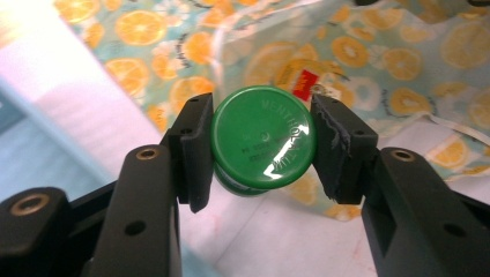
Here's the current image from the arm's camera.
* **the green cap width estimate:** 3.5 cm
